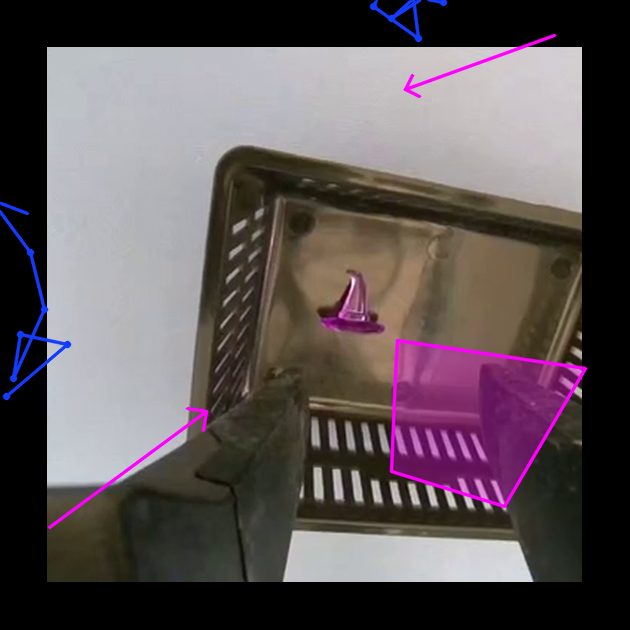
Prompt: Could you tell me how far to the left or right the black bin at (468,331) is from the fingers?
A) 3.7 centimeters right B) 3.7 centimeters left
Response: A

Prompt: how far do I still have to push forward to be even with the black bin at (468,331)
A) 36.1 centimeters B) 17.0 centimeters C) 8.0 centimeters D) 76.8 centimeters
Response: C

